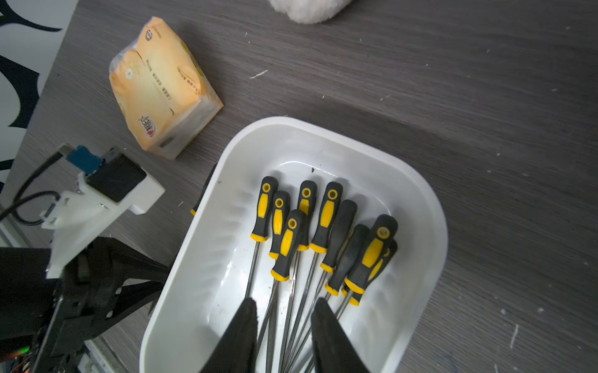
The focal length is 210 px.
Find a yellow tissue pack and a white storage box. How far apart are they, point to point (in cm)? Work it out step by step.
Yellow tissue pack: at (167, 97), depth ≈ 22.9 cm
White storage box: at (283, 148), depth ≈ 19.4 cm
Offset in the image plane ≈ 14.0 cm
Depth offset = 22.9 - 19.4 = 3.5 cm
Distance = √(offset in the image plane² + depth offset²) = √(14.0² + 3.5²) = 14.4 cm
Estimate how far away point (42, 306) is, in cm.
14.1
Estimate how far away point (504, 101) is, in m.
0.167
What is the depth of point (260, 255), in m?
0.216
